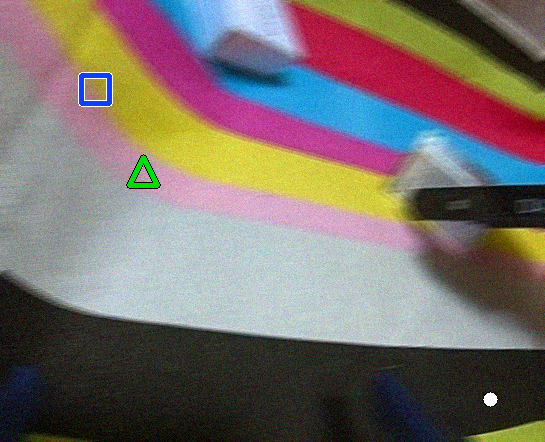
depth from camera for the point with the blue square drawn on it Roughly 14.6 cm from the viewpoint.
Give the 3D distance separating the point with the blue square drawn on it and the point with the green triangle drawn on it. roughly 4.2 cm
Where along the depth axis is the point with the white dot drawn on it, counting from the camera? Looks like 16.0 cm.
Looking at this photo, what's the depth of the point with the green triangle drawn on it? The point with the green triangle drawn on it sits about 17.0 cm away.
